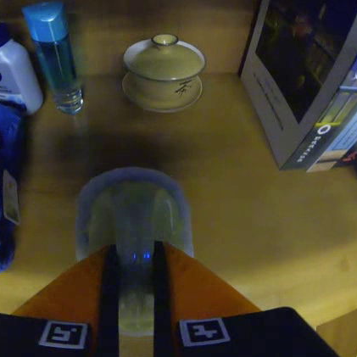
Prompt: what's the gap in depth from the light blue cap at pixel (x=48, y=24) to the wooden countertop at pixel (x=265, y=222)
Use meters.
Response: Roughly 0.073 m.

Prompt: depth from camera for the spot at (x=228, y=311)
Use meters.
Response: Roughly 0.084 m.

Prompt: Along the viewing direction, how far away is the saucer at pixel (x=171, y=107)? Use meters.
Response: Roughly 0.283 m.

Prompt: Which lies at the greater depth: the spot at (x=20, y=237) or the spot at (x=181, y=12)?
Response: The spot at (x=181, y=12).

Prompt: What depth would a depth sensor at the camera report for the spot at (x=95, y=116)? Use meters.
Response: Roughly 0.282 m.

